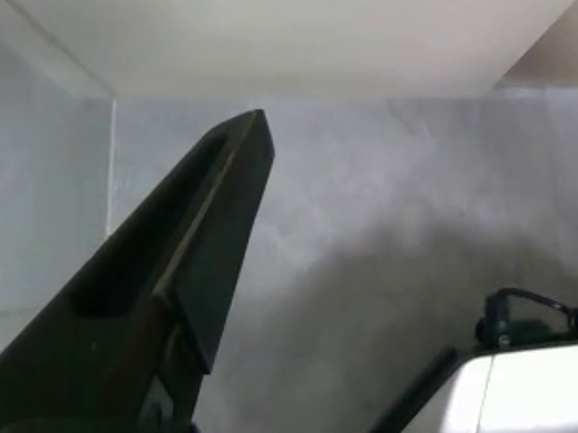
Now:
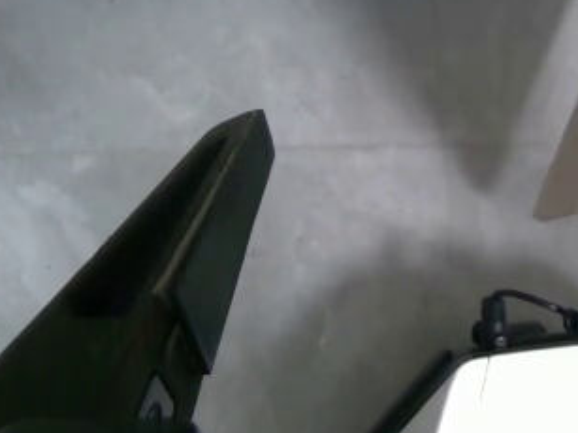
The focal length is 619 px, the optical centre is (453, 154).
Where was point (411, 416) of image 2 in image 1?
on the gripper
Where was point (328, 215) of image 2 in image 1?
hidden
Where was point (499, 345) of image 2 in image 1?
on the gripper
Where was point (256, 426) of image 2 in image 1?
out of view
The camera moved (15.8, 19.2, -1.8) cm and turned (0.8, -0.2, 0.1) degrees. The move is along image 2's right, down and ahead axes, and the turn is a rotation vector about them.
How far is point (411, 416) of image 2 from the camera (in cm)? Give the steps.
Match in image 1: it moves with the camera, so can't triangulate
Depth by eye ~ 51.5 cm
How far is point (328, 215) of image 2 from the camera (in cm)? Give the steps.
Match in image 1: hidden, so can't triangulate
Depth by eye ~ 76.4 cm
